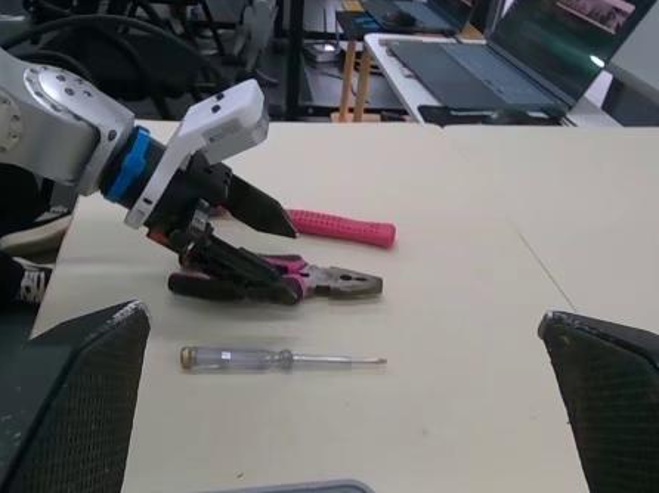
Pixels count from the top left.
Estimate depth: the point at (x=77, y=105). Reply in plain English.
Looks like 342 mm.

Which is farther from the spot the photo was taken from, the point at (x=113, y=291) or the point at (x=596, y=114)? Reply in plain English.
Looks like the point at (x=596, y=114).

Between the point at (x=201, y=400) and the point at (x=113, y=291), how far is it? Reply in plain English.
~121 mm

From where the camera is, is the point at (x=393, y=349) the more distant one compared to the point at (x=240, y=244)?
No

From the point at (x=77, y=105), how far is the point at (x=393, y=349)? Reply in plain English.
Best guess: 248 mm.

